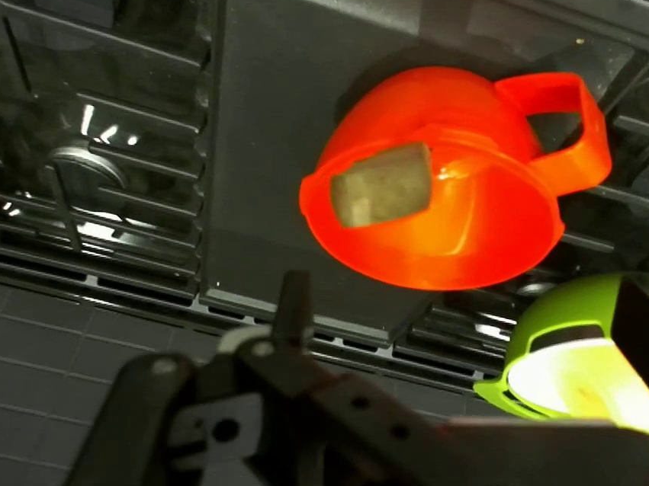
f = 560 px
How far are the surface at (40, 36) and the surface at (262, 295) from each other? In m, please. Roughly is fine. 0.34 meters
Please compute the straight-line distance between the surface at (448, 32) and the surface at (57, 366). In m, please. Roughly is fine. 0.58 meters
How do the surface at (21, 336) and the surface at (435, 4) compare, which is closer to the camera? The surface at (435, 4)
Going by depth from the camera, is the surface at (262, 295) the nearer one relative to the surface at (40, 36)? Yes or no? No
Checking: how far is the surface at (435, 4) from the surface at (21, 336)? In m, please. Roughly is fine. 0.60 meters
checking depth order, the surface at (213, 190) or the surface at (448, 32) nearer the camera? The surface at (448, 32)
